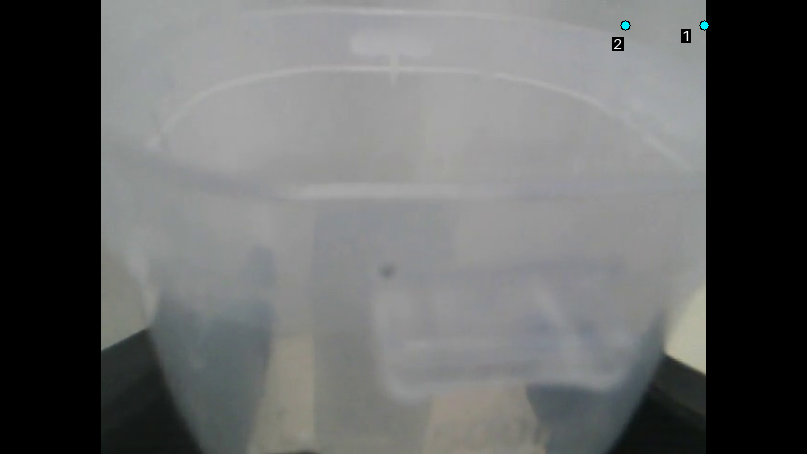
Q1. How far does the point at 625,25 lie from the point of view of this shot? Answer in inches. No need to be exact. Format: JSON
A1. {"estimate_in": 11}

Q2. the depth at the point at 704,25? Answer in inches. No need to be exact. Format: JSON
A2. {"estimate_in": 12}

